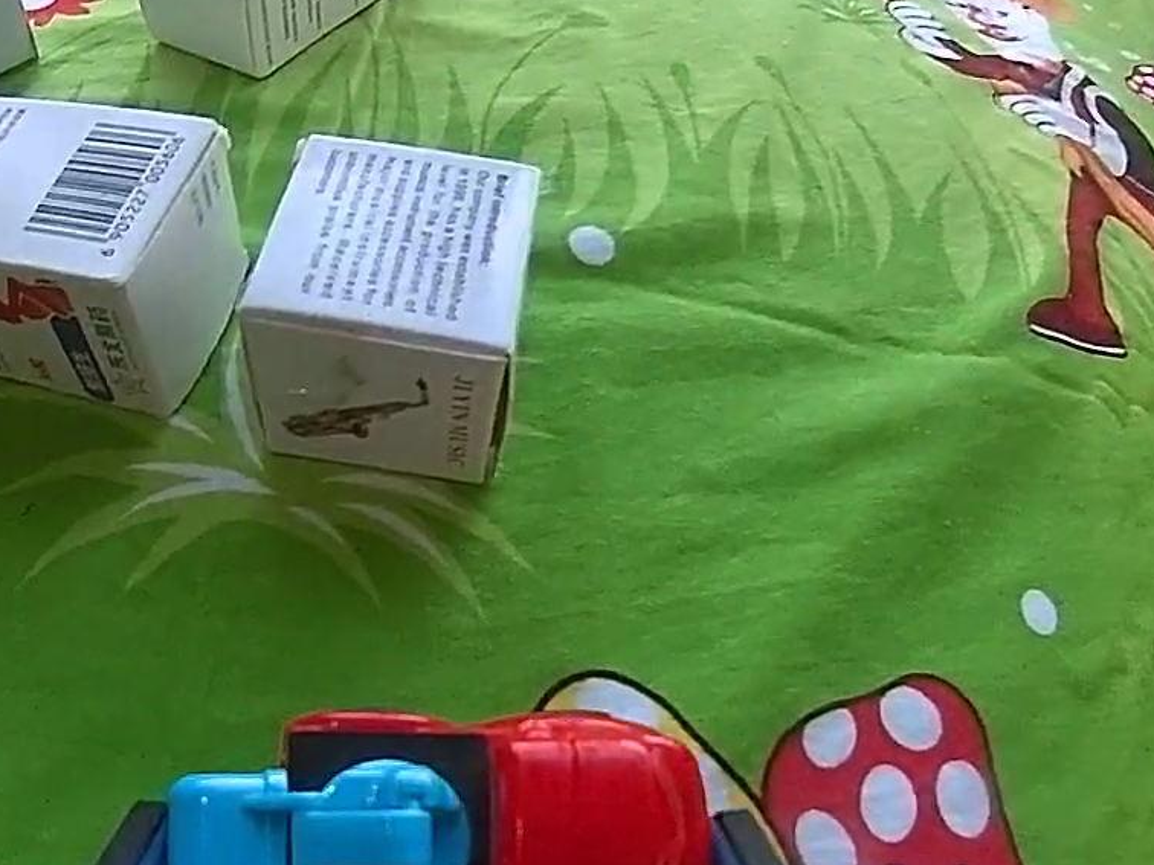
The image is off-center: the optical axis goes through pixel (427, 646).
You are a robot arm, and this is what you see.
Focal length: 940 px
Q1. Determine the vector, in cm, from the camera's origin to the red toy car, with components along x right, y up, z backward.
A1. [1.3, -3.1, -9.8]

